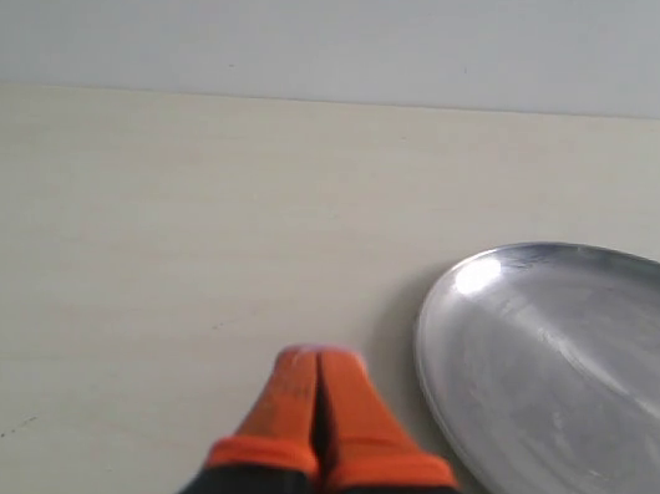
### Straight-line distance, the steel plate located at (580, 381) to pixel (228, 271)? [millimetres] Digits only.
231

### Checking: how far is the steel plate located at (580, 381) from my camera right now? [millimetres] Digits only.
371

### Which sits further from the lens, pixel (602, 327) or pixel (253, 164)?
pixel (253, 164)

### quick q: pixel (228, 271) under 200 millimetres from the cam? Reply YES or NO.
NO

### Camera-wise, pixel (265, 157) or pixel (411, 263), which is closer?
pixel (411, 263)

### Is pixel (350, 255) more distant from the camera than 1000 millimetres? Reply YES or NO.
NO

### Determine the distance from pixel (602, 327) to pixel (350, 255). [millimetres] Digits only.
173

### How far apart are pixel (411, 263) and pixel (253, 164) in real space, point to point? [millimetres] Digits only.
176

